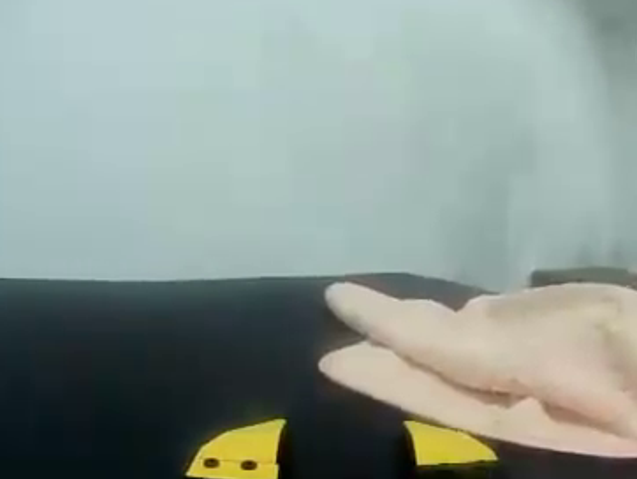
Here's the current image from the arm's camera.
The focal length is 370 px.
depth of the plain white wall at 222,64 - 56.6 cm
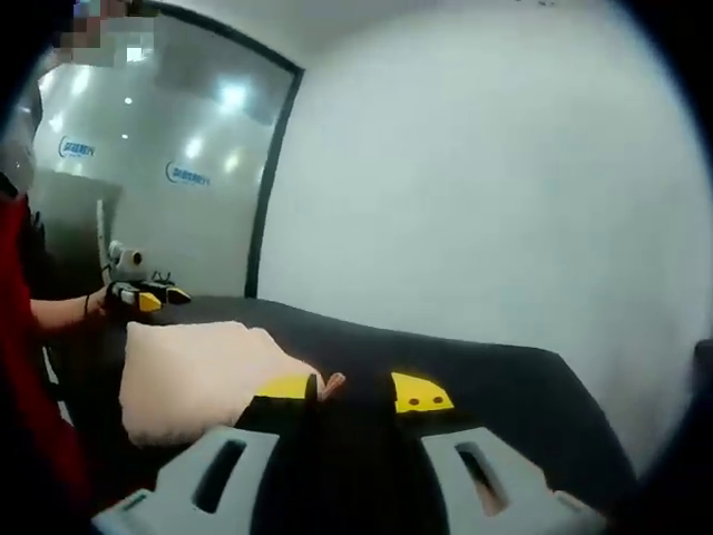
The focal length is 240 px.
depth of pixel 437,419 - 6.8 cm
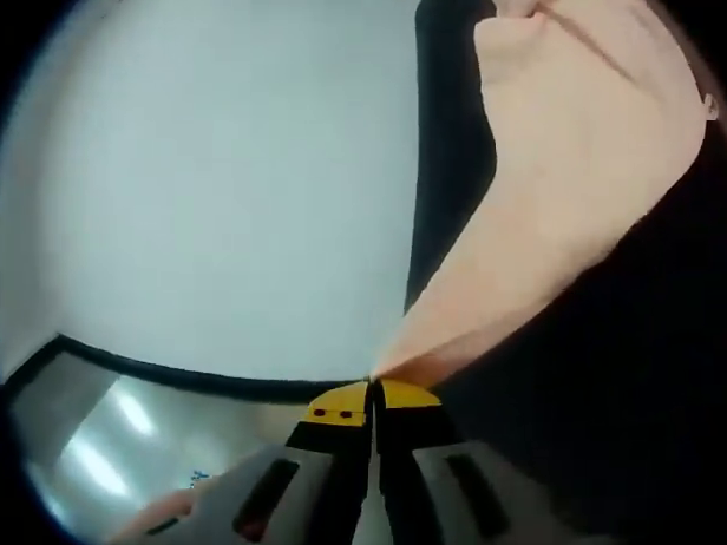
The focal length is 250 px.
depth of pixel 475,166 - 35.5 cm
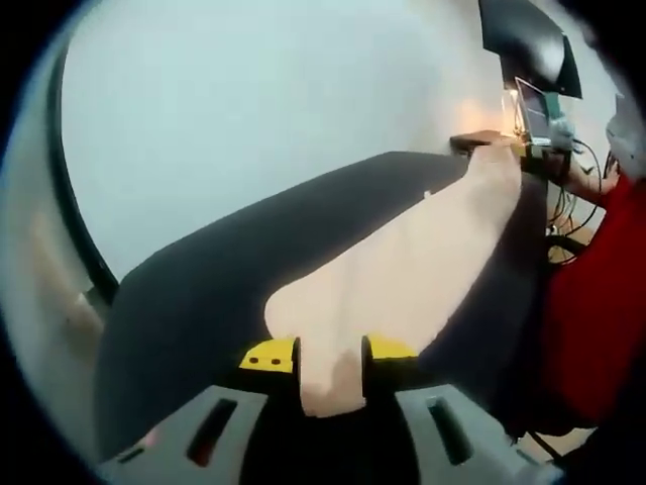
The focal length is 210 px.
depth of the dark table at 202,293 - 28.4 cm
